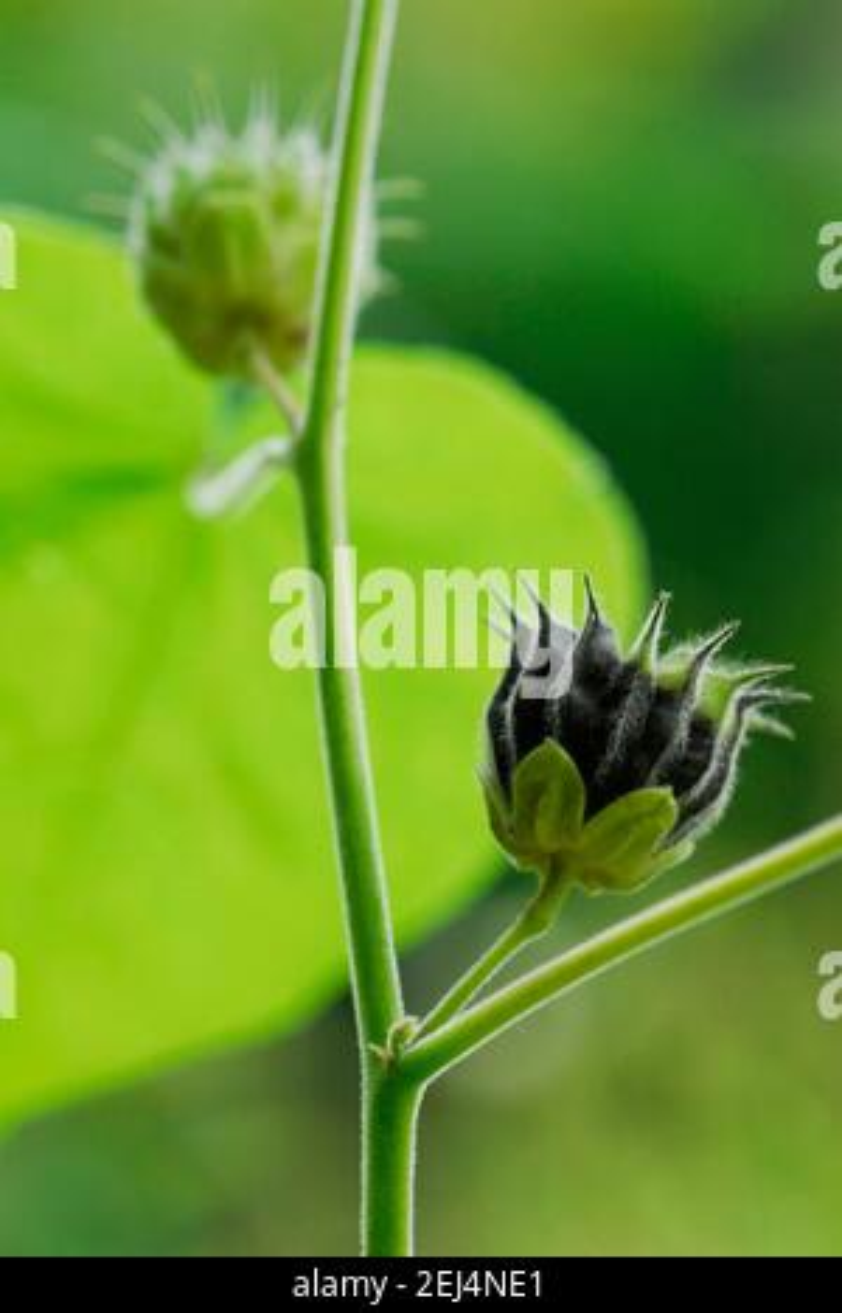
Q1. Width across the ripening seed pod seen at (618, 747), please.
A1. 21 mm

Q2. How far is it from the ripening seed pod seen at (618, 747) over to the green sepal seen at (540, 809)?
A2. 6 mm

Q3. Distance of the seed pod spike seen at (652, 635) from the lens?
A3. 232 mm

